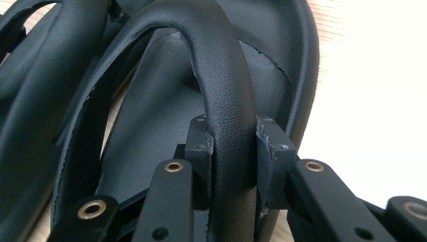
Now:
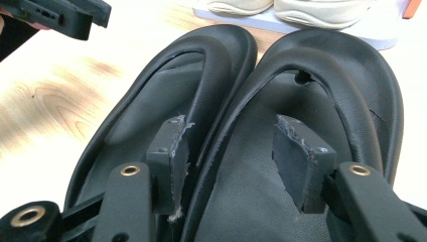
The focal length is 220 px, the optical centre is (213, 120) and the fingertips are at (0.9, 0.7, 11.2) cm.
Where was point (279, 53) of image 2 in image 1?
[148, 6]
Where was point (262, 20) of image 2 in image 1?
out of view
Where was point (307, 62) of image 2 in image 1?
[175, 14]
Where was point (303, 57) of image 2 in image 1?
[171, 9]
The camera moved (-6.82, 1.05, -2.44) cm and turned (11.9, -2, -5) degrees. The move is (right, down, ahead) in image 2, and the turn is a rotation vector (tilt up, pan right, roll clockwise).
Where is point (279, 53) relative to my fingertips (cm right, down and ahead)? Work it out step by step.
In image 1: (148, 6)
Lens distortion: small
Corrected for the turn = (148, 6) rotated by (-11.9, 2, 5) degrees = (168, 55)
Shift in x = 168 - 279 = -111 px
Pixels from centre = 168 - 213 = -45 px
Depth = (focal length * move right - pixels from centre * move ahead) / shift = (220 * (-6.82) - (-45) * (-2.44)) / (-111) = (-1500.4 - 109.8) / (-111) = -1610.2 / (-111) = 14.5 cm
Right of the camera = (x - centre x) * depth / focal length = (279 - 213) * 14.5 / 220 = 4.3 cm
Down from the camera = (y - centre y) * depth / focal length = (53 - 120) * 14.5 / 220 = -4.4 cm
Offset = (right, down, depth) - fingertips = (4.3, -4.4, 14.5) - (0.9, 0.7, 11.2) = (3.4, -5.1, 3.3) cm
Between the fingers? no
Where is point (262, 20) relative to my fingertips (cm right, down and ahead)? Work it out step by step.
In image 1: out of view, so can't triangulate
Depth by eye ~ 24.2 cm
Right of the camera = (x - centre x) * depth / focal length = (262 - 213) * 24.2 / 220 = 5.4 cm
Down from the camera = (y - centre y) * depth / focal length = (20 - 120) * 24.2 / 220 = -11.0 cm
Offset = (right, down, depth) - fingertips = (5.4, -11.0, 24.2) - (0.9, 0.7, 11.2) = (4.5, -11.7, 13.0) cm
Between the fingers? no
